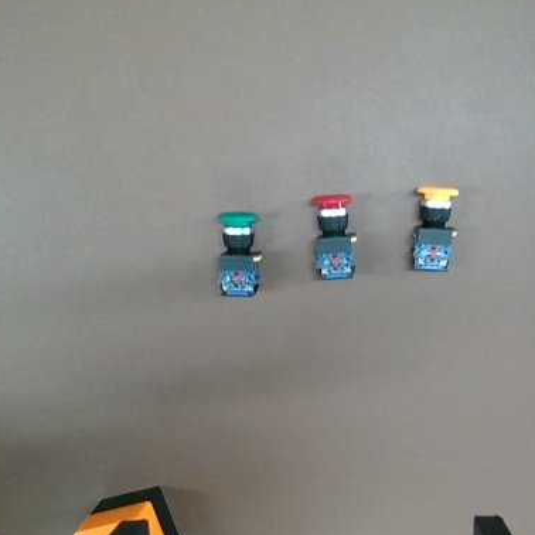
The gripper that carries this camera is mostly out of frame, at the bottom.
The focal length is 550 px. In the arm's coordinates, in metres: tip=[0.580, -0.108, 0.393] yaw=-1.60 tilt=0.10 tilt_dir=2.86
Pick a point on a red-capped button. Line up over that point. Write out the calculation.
Red-capped button: at (327, 201)
Going straight down, the gripper lands at: (343, 301)
Gap right in the image ≈ -0.013 m
Gap up in the image ≈ 0.099 m
Image right, in the arm's axes = (cos(yaw), sin(yaw)) = (cos(-1.60), sin(-1.60)) = (-0.029, -1.000)
Image up, in the arm's axes = (-sin(yaw), cos(yaw)) = (1.000, -0.029)
Move = gap right · image right + gap up · image up = -0.013 · (-0.029, -1.000) + 0.099 · (1.000, -0.029) = (0.099, 0.010) m
New position = tip + move = (0.580, -0.108) + (0.099, 0.010) = (0.679, -0.098) m
Distance to move = √(0.099² + 0.010²) = 0.100 m
Lined up before moving (within 0.02 m)? 0.100 ≥ 0.02, so no
